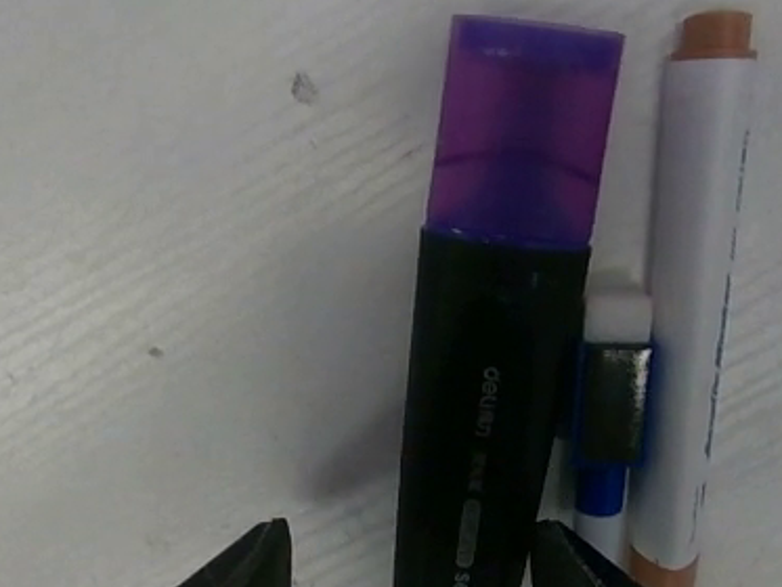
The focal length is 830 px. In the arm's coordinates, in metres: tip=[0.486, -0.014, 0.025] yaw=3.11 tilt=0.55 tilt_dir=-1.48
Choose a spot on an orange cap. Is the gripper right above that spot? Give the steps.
Orange cap: pixel (715, 34)
Going straight down, the gripper lands at: (409, 504)
Error right in the picture: about 0.047 m
Error up in the picture: about 0.078 m
Picture right, in the arm's axes = (cos(yaw), sin(yaw)) = (cos(3.11), sin(3.11)) = (-1.000, 0.032)
Picture up, in the arm's axes = (-sin(yaw), cos(yaw)) = (-0.032, -1.000)
Move = error right * picture right + error up * picture up = 0.047 * (-1.000, 0.032) + 0.078 * (-0.032, -1.000) = (-0.049, -0.076) m
New position = tip + move = (0.486, -0.014) + (-0.049, -0.076) = (0.437, -0.090) m
Length of the move = sqrt((-0.049)^2 + (-0.076)^2) = 0.090 m
Lined up (within 0.02 m)? 0.090 >= 0.02, so no
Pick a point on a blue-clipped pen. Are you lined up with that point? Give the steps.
Blue-clipped pen: pixel (611, 424)
Going straight down, the gripper lands at: (409, 504)
Error right in the picture: about 0.036 m
Error up in the picture: about 0.016 m
Picture right, in the arm's axes = (cos(yaw), sin(yaw)) = (cos(3.11), sin(3.11)) = (-1.000, 0.032)
Picture up, in the arm's axes = (-sin(yaw), cos(yaw)) = (-0.032, -1.000)
Move = error right * picture right + error up * picture up = 0.036 * (-1.000, 0.032) + 0.016 * (-0.032, -1.000) = (-0.037, -0.015) m
New position = tip + move = (0.486, -0.014) + (-0.037, -0.015) = (0.449, -0.029) m
Length of the move = sqrt((-0.037)^2 + (-0.015)^2) = 0.040 m
Lined up (within 0.02 m)? 0.040 >= 0.02, so no
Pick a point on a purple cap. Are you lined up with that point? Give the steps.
Purple cap: pixel (527, 120)
Going straight down, the gripper lands at: (409, 504)
Error right in the picture: about 0.019 m
Error up in the picture: about 0.066 m
Picture right, in the arm's axes = (cos(yaw), sin(yaw)) = (cos(3.11), sin(3.11)) = (-1.000, 0.032)
Picture up, in the arm's axes = (-sin(yaw), cos(yaw)) = (-0.032, -1.000)
Move = error right * picture right + error up * picture up = 0.019 * (-1.000, 0.032) + 0.066 * (-0.032, -1.000) = (-0.021, -0.065) m
New position = tip + move = (0.486, -0.014) + (-0.021, -0.065) = (0.465, -0.079) m
Length of the move = sqrt((-0.021)^2 + (-0.065)^2) = 0.068 m
Lined up (within 0.02 m)? 0.068 >= 0.02, so no
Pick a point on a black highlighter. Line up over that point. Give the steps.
Black highlighter: pixel (495, 435)
Going straight down, the gripper lands at: (409, 504)
Error right in the picture: about 0.016 m
Error up in the picture: about 0.015 m
Picture right, in the arm's axes = (cos(yaw), sin(yaw)) = (cos(3.11), sin(3.11)) = (-1.000, 0.032)
Picture up, in the arm's axes = (-sin(yaw), cos(yaw)) = (-0.032, -1.000)
Move = error right * picture right + error up * picture up = 0.016 * (-1.000, 0.032) + 0.015 * (-0.032, -1.000) = (-0.016, -0.014) m
New position = tip + move = (0.486, -0.014) + (-0.016, -0.014) = (0.470, -0.028) m
Length of the move = sqrt((-0.016)^2 + (-0.014)^2) = 0.021 m
Lined up before the move (within 0.02 m)? 0.021 >= 0.02, so no
